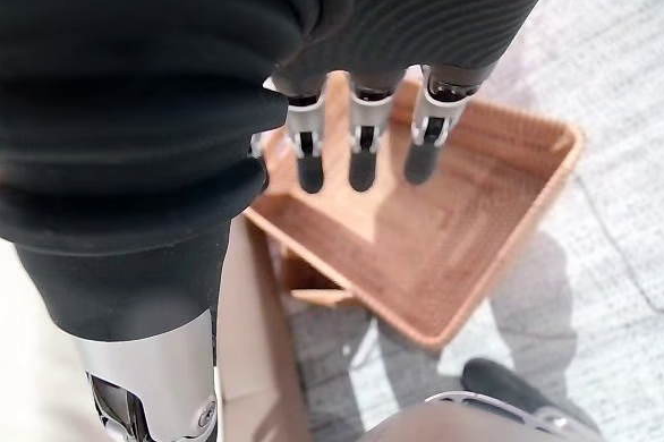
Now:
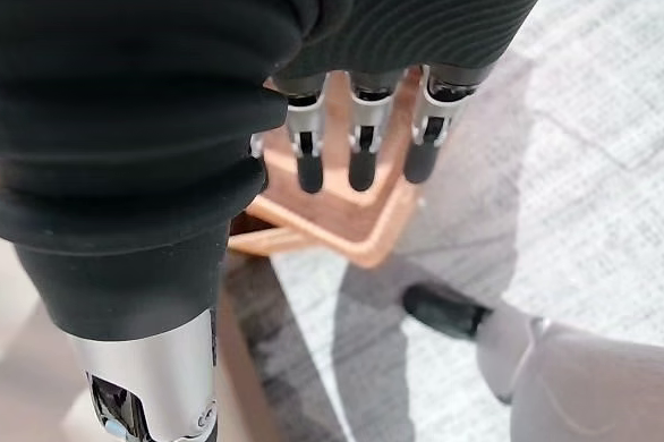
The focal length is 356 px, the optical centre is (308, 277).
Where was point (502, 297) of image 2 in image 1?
[570, 395]
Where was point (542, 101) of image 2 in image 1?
[639, 196]
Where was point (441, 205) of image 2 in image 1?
[514, 287]
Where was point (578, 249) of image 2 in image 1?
[661, 360]
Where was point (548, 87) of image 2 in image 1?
[648, 182]
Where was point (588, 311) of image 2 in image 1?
[663, 428]
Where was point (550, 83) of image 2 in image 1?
[650, 178]
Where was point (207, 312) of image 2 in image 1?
on the gripper
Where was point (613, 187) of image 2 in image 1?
out of view
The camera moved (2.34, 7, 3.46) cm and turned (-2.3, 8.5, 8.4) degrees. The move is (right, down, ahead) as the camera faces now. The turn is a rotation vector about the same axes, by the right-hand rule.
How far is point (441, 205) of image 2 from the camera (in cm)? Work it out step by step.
In image 1: (514, 287)
Lens distortion: small
Without the rotation = (514, 287) rotated by (2.3, -8.5, -8.4) degrees = (447, 248)
Disparity in y = 248 - 205 = 43 px
Pixels from centre = 248 - 277 = -29 px
Depth = (focal length * move down - pixels from centre * move ahead) / disparity = (356 * 7 - (-29) * 3.46) / 43 = (2492 - (-100.34)) / 43 = 2592.34 / 43 = 60.3 cm
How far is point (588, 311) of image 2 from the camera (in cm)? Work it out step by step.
In image 1: (663, 428)
Lens distortion: small
Without the rotation = (663, 428) rotated by (2.3, -8.5, -8.4) degrees = (581, 352)
Disparity in y = 352 - 311 = 41 px
Pixels from centre = 352 - 277 = 75 px
Depth = (focal length * move down - pixels from centre * move ahead) / disparity = (356 * 7 - 75 * 3.46) / 41 = (2492 - 259.5) / 41 = 2232.5 / 41 = 54.5 cm
